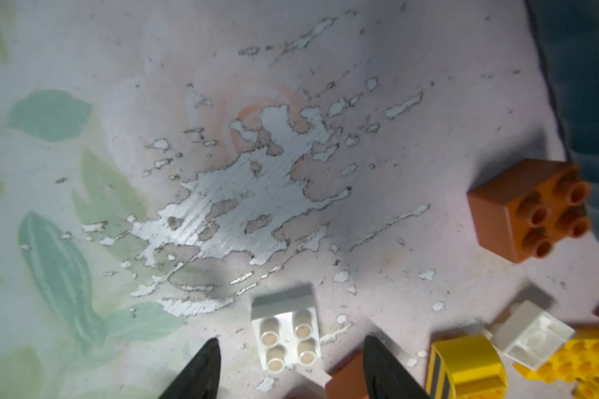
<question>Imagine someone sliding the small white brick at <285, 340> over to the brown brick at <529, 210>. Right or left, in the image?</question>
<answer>Right</answer>
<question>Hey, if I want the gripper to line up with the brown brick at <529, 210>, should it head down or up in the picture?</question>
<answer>Up</answer>
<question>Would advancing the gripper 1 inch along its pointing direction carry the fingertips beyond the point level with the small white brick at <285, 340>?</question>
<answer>Yes</answer>
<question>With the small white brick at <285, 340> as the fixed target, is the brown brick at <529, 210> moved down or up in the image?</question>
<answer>Down</answer>
